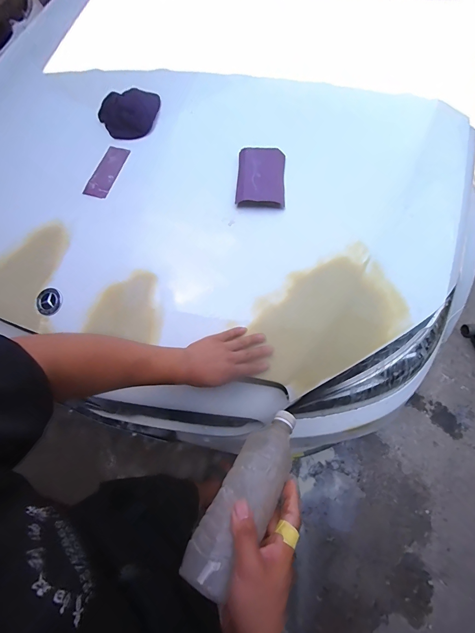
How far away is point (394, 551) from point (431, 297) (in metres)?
1.05

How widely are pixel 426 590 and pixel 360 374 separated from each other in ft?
3.35

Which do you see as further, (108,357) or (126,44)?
(126,44)

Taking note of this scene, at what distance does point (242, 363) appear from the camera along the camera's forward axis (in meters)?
0.52

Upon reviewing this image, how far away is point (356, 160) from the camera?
31.67 inches

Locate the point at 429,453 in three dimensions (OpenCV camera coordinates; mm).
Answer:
(826, 589, 1265)

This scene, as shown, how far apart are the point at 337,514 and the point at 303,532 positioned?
0.15 metres

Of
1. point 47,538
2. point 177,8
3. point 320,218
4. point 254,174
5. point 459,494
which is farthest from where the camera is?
point 459,494

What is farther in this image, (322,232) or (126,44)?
(126,44)

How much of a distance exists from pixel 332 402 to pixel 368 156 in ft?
2.15

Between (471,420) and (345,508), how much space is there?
672mm

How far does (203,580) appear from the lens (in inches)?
11.46

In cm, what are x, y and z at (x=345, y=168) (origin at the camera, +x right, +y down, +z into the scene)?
(30.0, -41.1, 81.8)

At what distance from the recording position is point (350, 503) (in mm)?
1167

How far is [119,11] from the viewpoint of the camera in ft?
3.43

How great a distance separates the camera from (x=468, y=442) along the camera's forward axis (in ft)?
4.11

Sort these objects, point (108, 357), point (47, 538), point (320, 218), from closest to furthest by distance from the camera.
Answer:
point (47, 538)
point (108, 357)
point (320, 218)

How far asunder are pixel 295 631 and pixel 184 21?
7.146ft

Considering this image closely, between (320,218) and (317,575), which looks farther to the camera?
(317,575)

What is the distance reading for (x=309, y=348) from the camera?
0.57 meters

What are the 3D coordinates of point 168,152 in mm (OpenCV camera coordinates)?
(-169, -401, 720)

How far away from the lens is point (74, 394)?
1.221 feet

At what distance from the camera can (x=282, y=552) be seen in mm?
300
